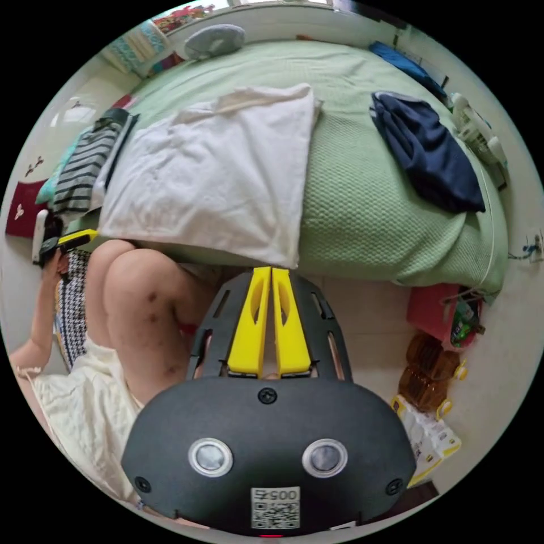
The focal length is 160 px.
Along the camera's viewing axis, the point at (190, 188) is 243 millimeters out.
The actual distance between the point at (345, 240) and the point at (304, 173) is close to 125 millimeters.
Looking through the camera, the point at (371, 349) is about 679 millimeters away.
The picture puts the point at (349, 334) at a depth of 697 millimeters.
